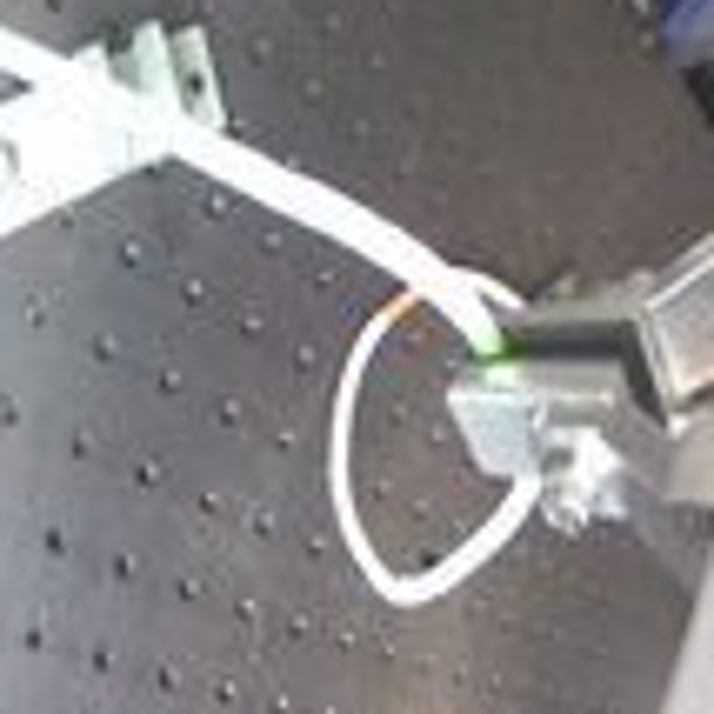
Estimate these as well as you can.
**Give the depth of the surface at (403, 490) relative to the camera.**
The surface at (403, 490) sits about 29.8 centimeters away.

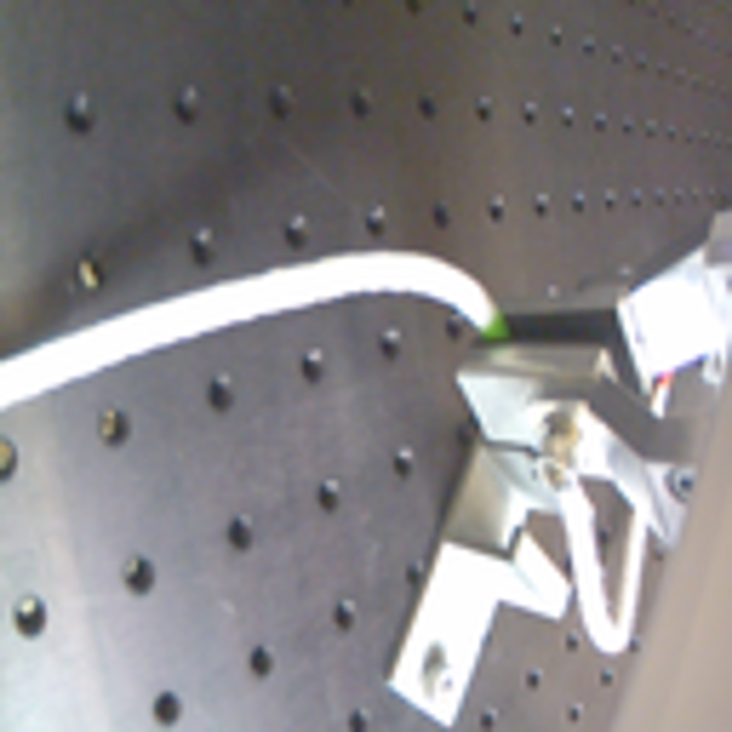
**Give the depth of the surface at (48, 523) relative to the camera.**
The surface at (48, 523) sits about 10.8 centimeters away.

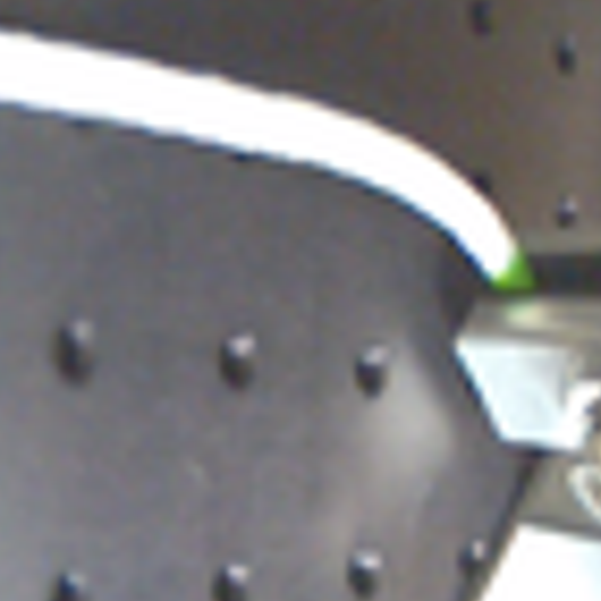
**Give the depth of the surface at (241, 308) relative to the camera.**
The surface at (241, 308) sits about 12.6 centimeters away.

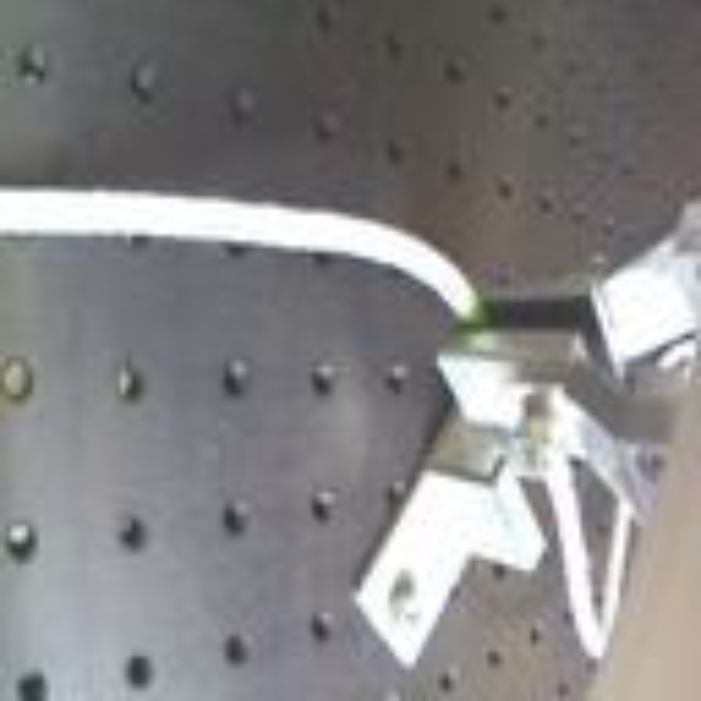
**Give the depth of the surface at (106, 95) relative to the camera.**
The surface at (106, 95) sits about 11.2 centimeters away.

